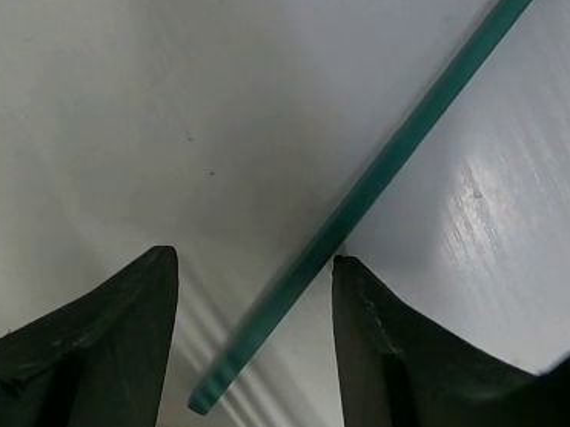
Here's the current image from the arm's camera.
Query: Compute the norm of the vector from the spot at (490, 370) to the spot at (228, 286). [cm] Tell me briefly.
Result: Approximately 9.6 cm.
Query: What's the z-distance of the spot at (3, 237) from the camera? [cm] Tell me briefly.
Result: Depth: 16.8 cm.
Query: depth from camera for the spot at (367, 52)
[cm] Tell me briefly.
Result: Estimated at 13.0 cm.
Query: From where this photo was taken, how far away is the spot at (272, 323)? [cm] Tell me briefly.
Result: I'd estimate 16.7 cm.
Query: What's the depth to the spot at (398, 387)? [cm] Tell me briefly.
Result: Looks like 7.1 cm.
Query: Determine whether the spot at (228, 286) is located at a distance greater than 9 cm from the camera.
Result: yes
